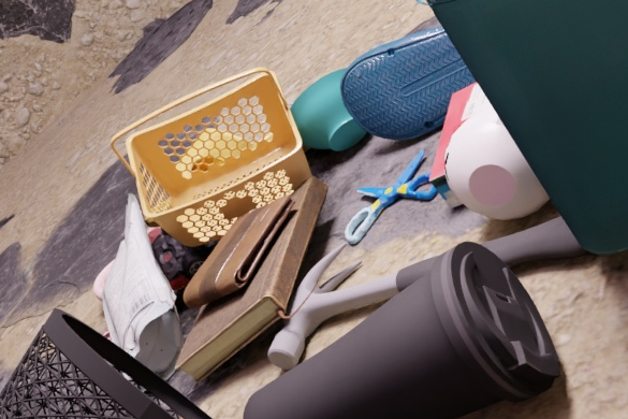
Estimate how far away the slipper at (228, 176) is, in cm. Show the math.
Opposite edges: (139, 202), (302, 141)
Physical size across the view ≈ 21.5 cm
Apparent size = √((302 - 139)² + (202 - 141)²) = 174 px
Focal length ≈ 990 px
Depth = focal length × physical size / apparent size = 990 × 21.5 / 174 = 122.3 cm
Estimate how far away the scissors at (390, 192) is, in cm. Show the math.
Opposite edges: (343, 231), (430, 180)
Physical size across the view ≈ 9.9 cm
Apparent size = √((430 - 343)² + (231 - 180)²) = 101 px
Depth = focal length × physical size / apparent size = 990 × 9.9 / 101 = 97.0 cm
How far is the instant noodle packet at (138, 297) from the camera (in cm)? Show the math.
Opposite edges: (126, 207), (175, 368)
Physical size across the view ≈ 19.3 cm
Apparent size = √((175 - 126)² + (368 - 207)²) = 168 px
Depth = focal length × physical size / apparent size = 990 × 19.3 / 168 = 113.7 cm
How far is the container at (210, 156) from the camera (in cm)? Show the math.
Opposite edges: (138, 197), (295, 122)
Physical size across the view ≈ 18.7 cm
Apparent size = √((295 - 138)² + (197 - 122)²) = 174 px
Depth = focal length × physical size / apparent size = 990 × 18.7 / 174 = 106.4 cm
